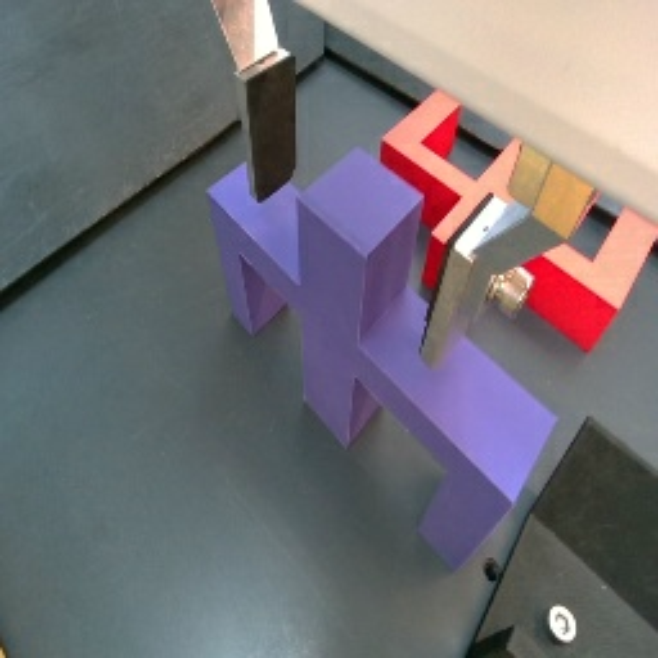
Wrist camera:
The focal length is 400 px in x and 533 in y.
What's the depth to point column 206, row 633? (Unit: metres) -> Around 0.163 m
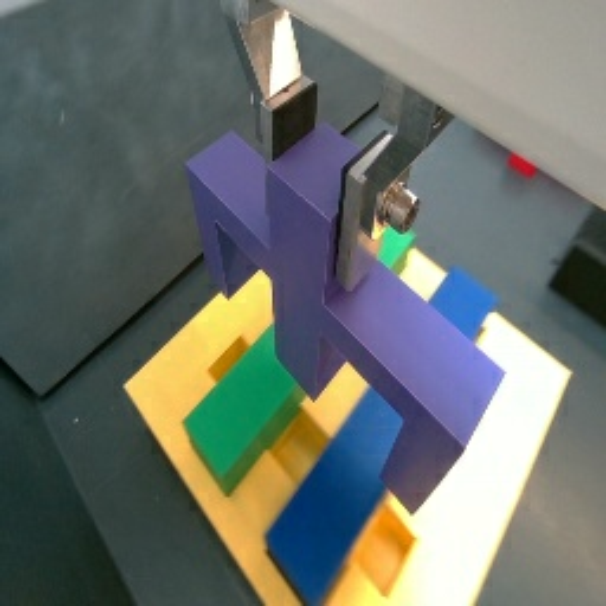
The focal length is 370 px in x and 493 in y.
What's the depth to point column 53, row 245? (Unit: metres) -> Around 0.311 m
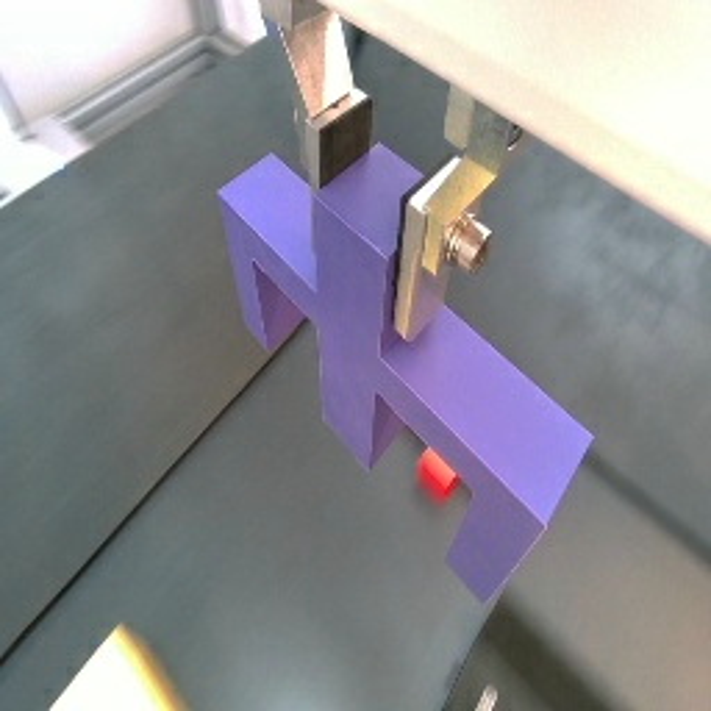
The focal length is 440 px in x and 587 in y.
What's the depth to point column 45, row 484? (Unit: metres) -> Around 0.374 m
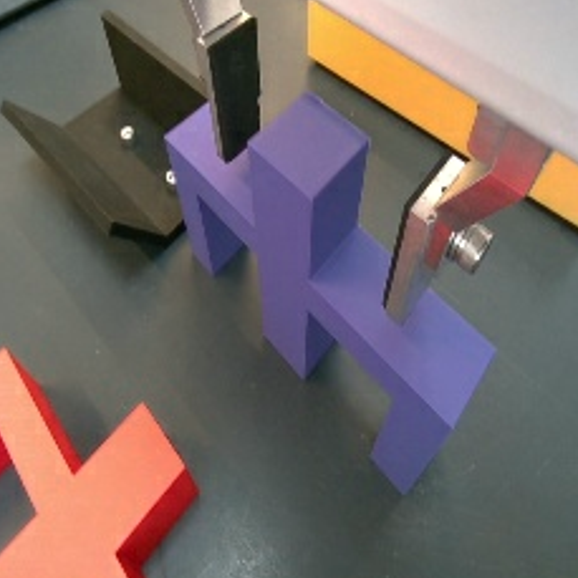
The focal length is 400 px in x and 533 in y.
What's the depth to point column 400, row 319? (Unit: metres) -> Around 0.140 m
